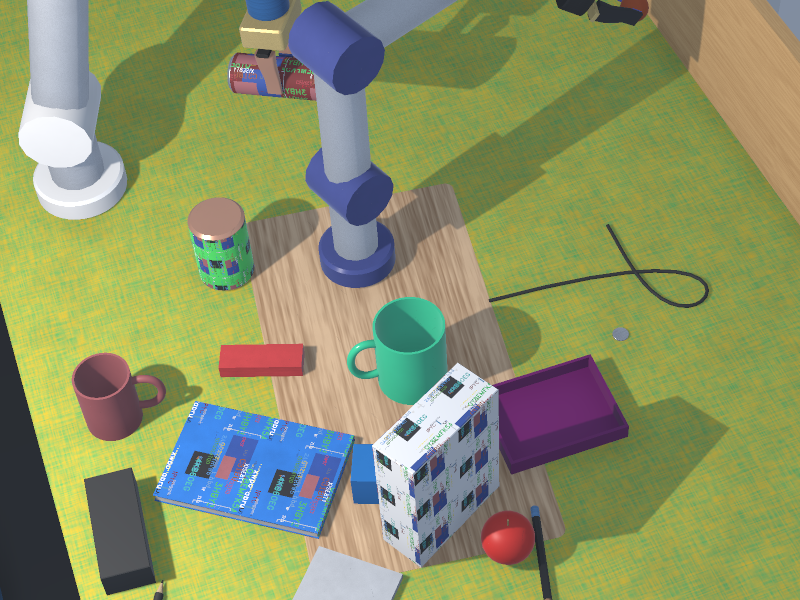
please estimate depth for the book at x=255, y=469
(Unit: meters) A rough figure will do.
1.9 m
What's the camera's distance to the box at x=438, y=463? (Unit: meters) A rough figure will do.
1.7 m
The mug at x=405, y=334 to the box at x=438, y=463, how far? (Unit: meters) A rough figure will do.
0.3 m
Tell me the distance between the camera and the mug at x=405, y=334. (Unit: meters) A rough figure will do.
2.0 m
Judging by depth only, is the block at x=119, y=531 nearer to the viewer than the point at x=54, y=550? (yes/no)
yes
